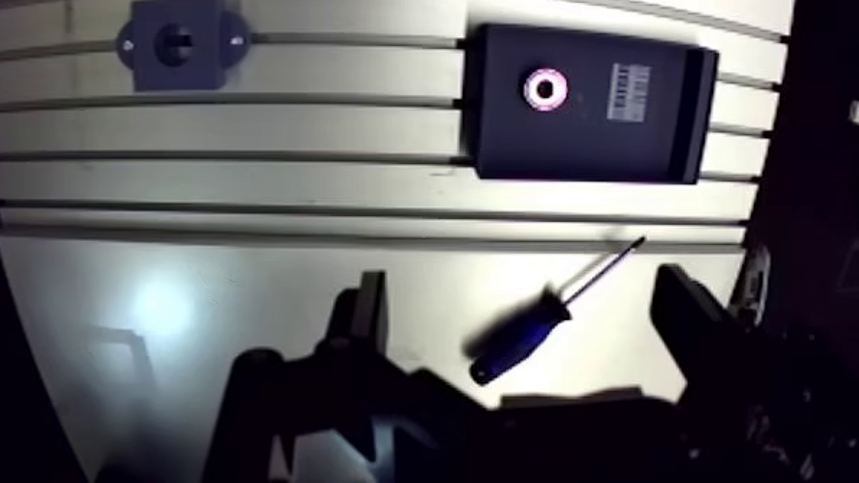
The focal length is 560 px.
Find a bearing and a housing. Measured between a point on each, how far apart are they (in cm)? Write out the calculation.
Bearing: at (545, 90), depth: about 44.2 cm
Housing: at (177, 43), depth: about 39.9 cm
Gap across the image: about 30.0 cm
Depth gap = 44.2 - 39.9 = 4.3 cm
Distance = sqrt(gap across the image^2 + depth gap^2) = sqrt(30.0^2 + 4.3^2) = 30.3 cm
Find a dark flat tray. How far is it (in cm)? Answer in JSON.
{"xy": [597, 143], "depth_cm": 46.7}
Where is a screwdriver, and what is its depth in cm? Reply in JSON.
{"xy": [555, 309], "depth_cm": 50.6}
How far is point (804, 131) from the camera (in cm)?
153.0
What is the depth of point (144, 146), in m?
0.44
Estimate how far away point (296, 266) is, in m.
0.49
